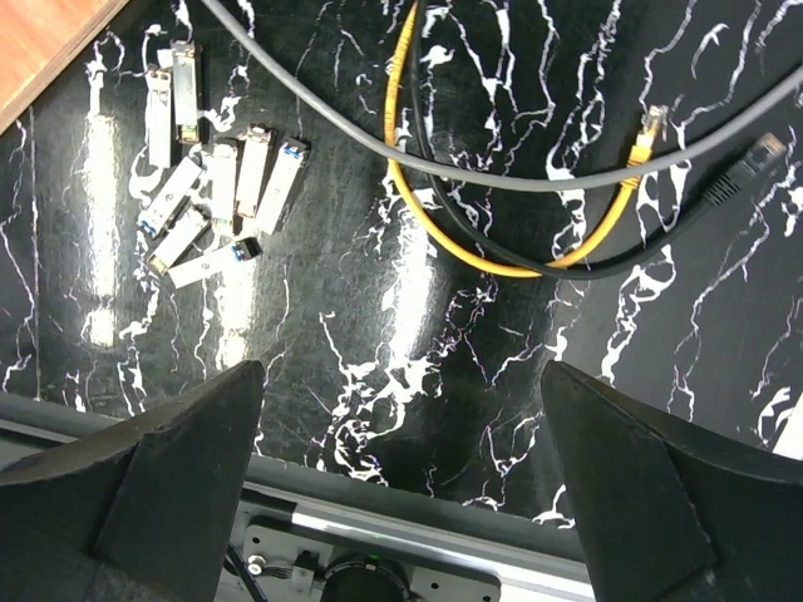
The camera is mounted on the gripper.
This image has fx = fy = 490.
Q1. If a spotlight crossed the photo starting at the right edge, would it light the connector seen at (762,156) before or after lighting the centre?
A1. before

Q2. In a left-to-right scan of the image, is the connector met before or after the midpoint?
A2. after

